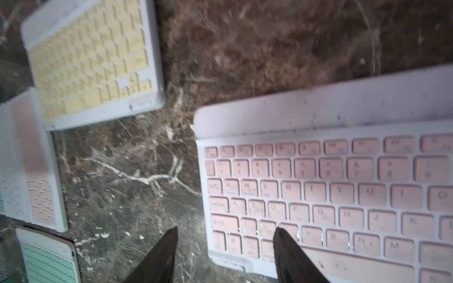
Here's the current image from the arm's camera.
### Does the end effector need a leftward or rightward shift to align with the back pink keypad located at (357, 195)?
right

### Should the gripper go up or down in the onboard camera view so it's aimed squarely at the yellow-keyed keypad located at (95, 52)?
up

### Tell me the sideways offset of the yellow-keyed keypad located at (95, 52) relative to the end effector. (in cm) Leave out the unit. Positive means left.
16

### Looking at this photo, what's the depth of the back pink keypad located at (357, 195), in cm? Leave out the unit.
11

